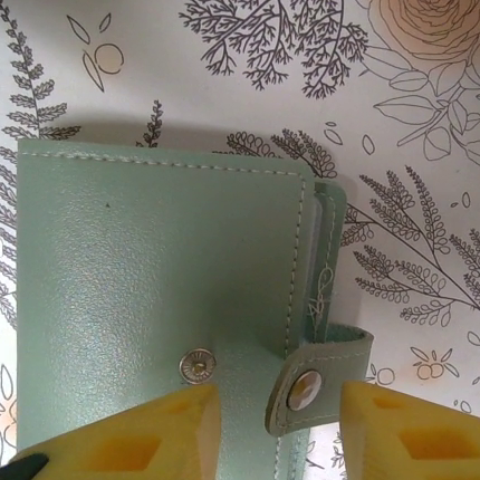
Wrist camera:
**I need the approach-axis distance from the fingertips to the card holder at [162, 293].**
Estimated 18 mm.

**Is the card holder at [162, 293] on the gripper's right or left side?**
Left, judging by the image.

